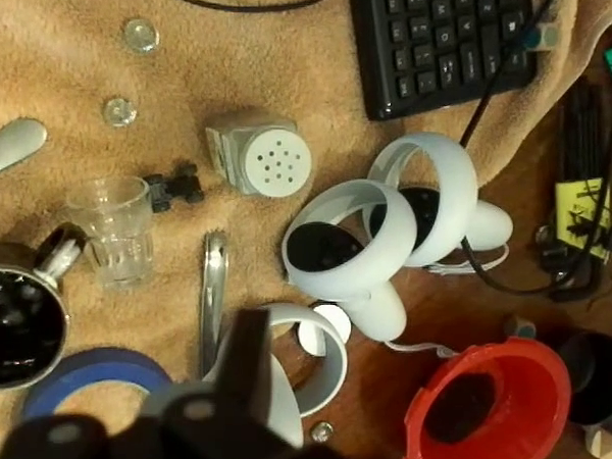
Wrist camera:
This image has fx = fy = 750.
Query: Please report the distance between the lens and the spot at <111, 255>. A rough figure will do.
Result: about 19 in
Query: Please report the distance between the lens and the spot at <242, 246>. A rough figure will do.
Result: about 21 in
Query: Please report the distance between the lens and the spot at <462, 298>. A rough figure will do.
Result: about 24 in
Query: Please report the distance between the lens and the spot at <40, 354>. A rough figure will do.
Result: about 17 in
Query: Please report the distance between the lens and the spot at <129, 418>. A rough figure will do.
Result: about 21 in
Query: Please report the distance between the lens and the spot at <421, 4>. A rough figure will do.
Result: about 20 in
